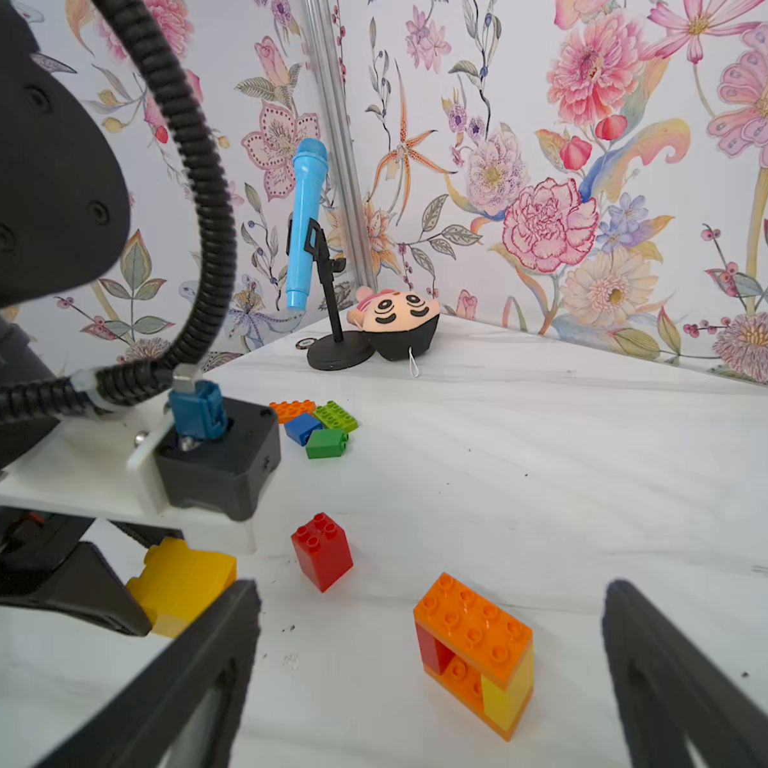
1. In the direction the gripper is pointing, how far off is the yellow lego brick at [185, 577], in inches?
3.1
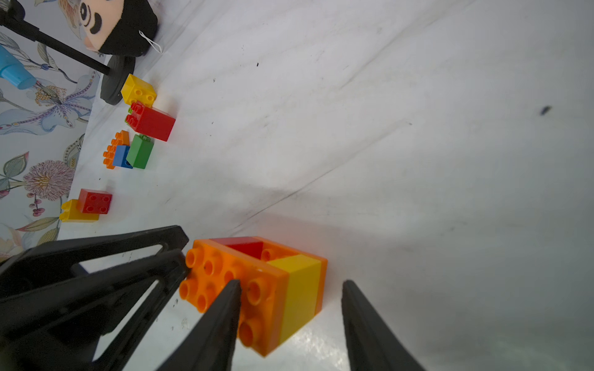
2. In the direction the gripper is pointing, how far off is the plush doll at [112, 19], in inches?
12.1
